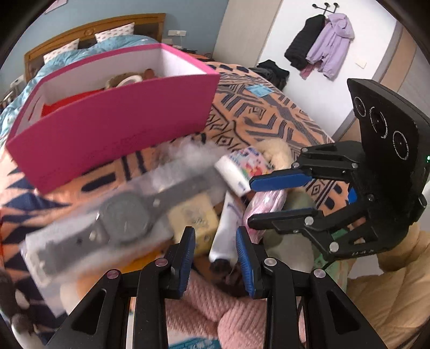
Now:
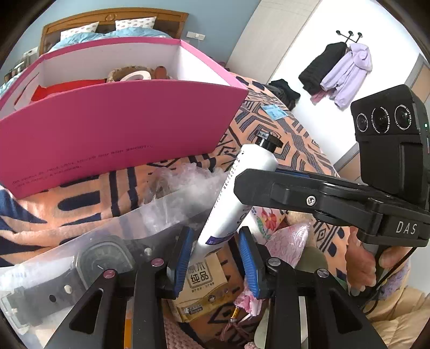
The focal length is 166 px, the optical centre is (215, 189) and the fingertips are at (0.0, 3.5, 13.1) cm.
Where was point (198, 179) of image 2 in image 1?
[193, 149]
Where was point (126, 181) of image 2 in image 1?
[136, 160]
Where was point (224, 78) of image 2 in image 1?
[201, 68]
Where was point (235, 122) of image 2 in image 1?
[221, 104]
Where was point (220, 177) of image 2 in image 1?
[212, 147]
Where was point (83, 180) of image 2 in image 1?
[100, 166]
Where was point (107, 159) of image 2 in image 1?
[116, 148]
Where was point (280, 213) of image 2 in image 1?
[267, 167]
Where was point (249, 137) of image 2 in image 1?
[235, 114]
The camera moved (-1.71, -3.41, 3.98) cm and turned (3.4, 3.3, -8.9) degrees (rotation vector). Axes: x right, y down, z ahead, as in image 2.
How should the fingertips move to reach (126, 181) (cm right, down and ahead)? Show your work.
Match in image 1: (136, 160)
Lens distortion: too large to triangulate
Depth: about 16.4 cm
Right of the camera: about -9.7 cm
Down from the camera: about -0.9 cm
Offset = (right, down, depth) - fingertips = (-9.7, -0.9, 16.4) - (0.0, 3.5, 13.1) = (-9.7, -4.4, 3.3) cm
Would the fingertips close on that exact spot? no
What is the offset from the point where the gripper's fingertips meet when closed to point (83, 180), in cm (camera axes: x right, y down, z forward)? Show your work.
Match in image 1: (100, 166)
Lens distortion: too large to triangulate
Depth: about 14.1 cm
Right of the camera: about -14.5 cm
Down from the camera: about -1.1 cm
Offset = (right, down, depth) - fingertips = (-14.5, -1.1, 14.1) - (0.0, 3.5, 13.1) = (-14.5, -4.6, 1.0) cm
Would the fingertips close on that exact spot? no
